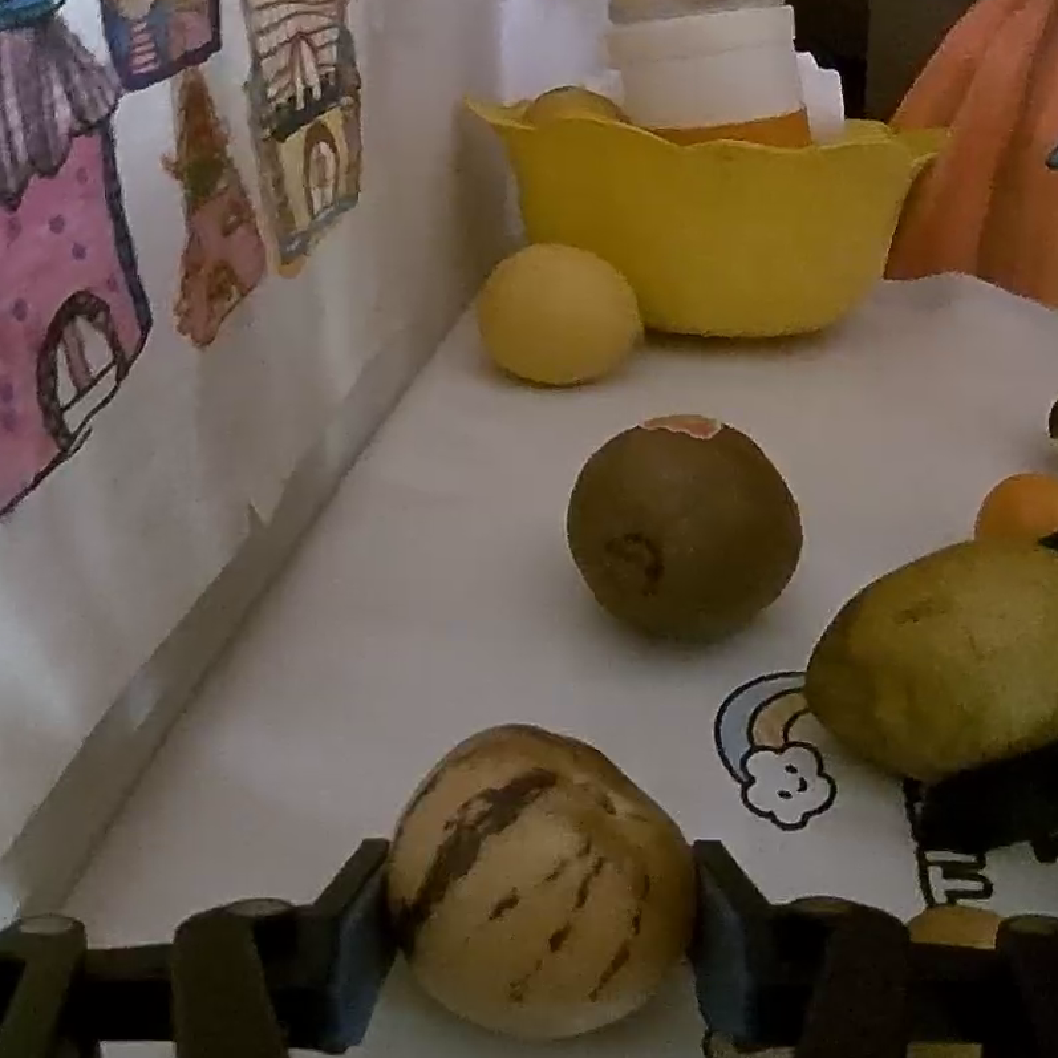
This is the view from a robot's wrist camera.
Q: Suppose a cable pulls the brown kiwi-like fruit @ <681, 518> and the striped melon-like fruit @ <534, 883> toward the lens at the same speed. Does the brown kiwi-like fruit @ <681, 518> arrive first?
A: no
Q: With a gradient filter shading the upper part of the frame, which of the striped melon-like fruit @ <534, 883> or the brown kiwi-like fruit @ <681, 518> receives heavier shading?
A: the brown kiwi-like fruit
